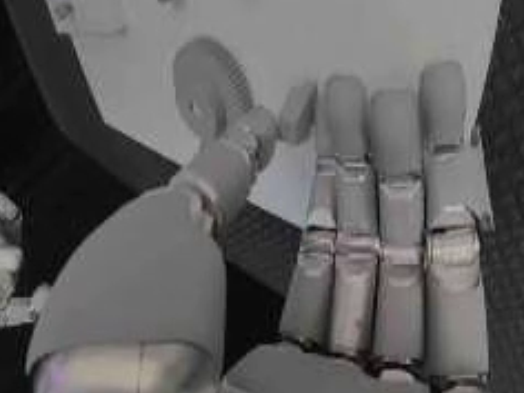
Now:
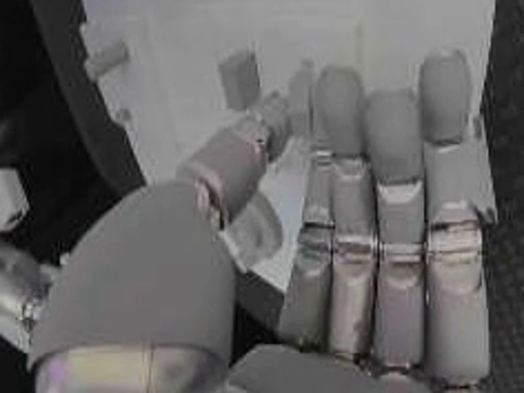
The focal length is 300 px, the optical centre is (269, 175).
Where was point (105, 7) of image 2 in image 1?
out of view
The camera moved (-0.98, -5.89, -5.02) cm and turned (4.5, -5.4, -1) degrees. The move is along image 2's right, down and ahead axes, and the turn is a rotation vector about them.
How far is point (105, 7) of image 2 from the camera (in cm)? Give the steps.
In image 1: out of view, so can't triangulate
Depth by eye: about 24.5 cm
